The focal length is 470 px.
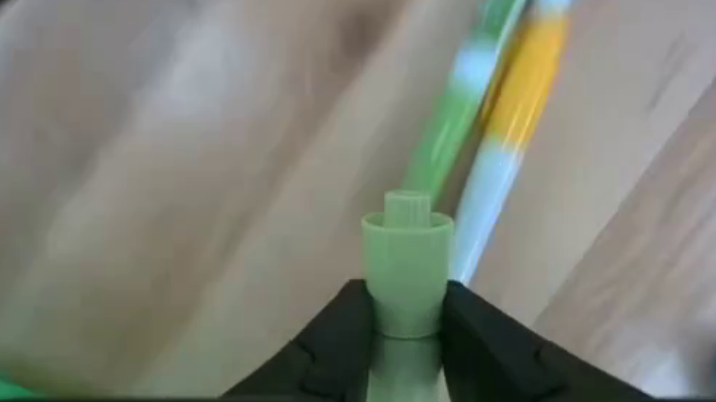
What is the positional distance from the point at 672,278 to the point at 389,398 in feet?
0.364

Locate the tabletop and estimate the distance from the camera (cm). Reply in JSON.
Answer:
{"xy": [186, 145], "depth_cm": 12.9}

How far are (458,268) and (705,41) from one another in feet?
0.337

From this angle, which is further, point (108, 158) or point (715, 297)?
point (715, 297)

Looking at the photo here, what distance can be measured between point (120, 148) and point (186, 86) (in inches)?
0.95

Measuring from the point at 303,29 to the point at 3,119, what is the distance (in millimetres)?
81

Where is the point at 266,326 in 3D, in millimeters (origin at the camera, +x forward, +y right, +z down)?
(136, -26, 37)

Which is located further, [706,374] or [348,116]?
[706,374]

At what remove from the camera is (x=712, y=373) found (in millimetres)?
154

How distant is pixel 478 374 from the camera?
7.7 cm

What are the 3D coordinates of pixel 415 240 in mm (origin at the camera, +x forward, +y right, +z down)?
(88, 11, 7)

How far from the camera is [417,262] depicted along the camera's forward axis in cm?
8.9

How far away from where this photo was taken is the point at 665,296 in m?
0.149

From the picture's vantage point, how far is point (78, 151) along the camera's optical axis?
12.7 cm

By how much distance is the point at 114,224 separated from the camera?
0.129 meters

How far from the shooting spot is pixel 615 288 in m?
0.147

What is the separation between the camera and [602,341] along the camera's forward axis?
5.85 inches

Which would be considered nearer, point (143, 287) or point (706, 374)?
point (143, 287)
